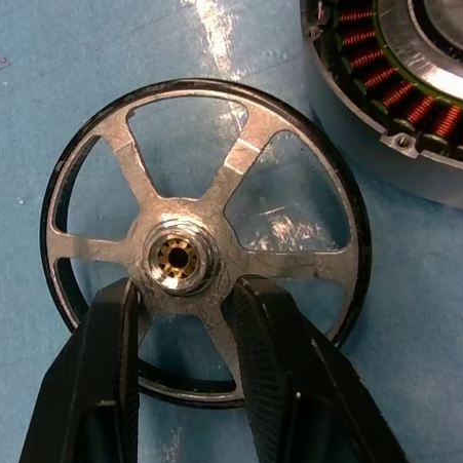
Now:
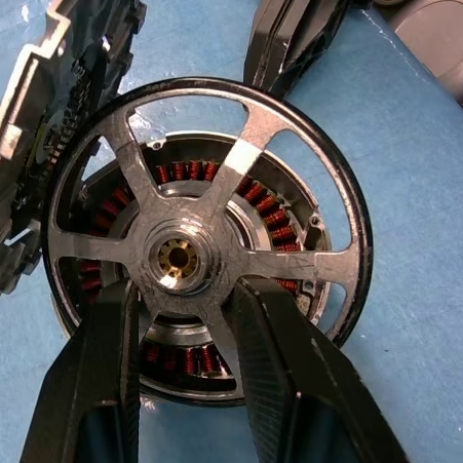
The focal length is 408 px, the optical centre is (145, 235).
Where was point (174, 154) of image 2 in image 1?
moved
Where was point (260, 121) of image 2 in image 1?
moved
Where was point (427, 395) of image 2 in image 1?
out of view
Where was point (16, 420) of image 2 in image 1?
hidden
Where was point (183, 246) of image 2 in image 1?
moved
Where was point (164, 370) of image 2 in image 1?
moved
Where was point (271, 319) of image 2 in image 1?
on the gripper
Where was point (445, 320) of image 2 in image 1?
out of view
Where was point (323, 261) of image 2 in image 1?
moved
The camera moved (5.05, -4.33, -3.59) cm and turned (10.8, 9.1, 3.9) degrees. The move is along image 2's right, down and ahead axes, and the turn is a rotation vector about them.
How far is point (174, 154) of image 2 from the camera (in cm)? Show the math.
Same point in image 1: it moved, so can't triangulate
Depth by eye ≈ 12.0 cm
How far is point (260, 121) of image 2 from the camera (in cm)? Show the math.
Same point in image 1: it moved, so can't triangulate
Depth by eye ≈ 8.7 cm
